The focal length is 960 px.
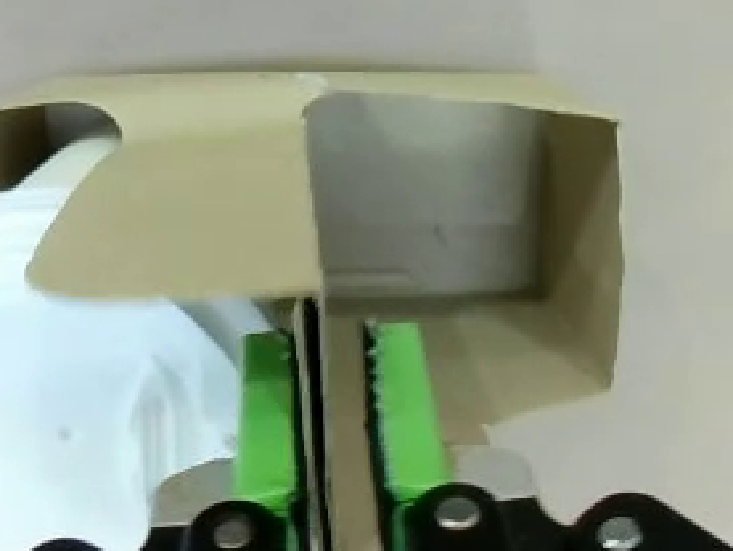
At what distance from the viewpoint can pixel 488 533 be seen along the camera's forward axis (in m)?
0.10

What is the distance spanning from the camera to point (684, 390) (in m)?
0.39

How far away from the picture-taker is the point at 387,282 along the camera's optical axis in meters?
0.36

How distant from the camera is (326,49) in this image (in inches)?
13.06

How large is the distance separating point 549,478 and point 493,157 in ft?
0.46

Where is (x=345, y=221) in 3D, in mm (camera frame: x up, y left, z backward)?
(20, 8, -356)

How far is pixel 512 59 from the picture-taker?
34.0 cm

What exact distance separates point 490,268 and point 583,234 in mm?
48

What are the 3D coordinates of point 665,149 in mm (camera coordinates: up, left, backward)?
(46, -116, -356)

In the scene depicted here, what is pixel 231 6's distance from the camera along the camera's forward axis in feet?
1.06

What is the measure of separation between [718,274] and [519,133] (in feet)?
0.34

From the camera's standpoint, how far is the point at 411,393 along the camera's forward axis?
0.14 m

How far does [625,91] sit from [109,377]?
0.793ft

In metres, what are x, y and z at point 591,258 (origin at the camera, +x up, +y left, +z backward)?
(0.005, -0.077, -0.323)

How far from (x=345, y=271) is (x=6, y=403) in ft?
0.65

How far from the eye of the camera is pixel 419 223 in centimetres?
35.8

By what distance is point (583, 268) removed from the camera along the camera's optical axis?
329 mm

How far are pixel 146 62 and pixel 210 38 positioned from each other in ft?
0.08
